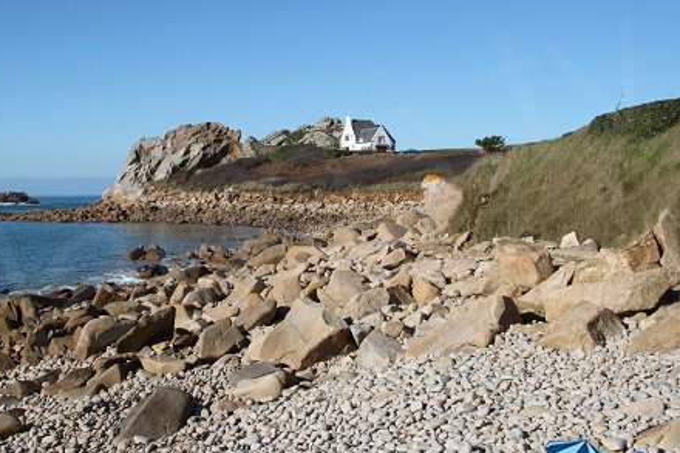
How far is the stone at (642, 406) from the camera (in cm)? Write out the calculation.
Opposite edges: (624, 408), (665, 408)
Physical span ≈ 32.7 cm
Apparent span = 665 - 624 = 41 px
Focal length ≈ 700 px
Depth = focal length × physical span / apparent span = 700 × 32.7 / 41 = 558.3 cm
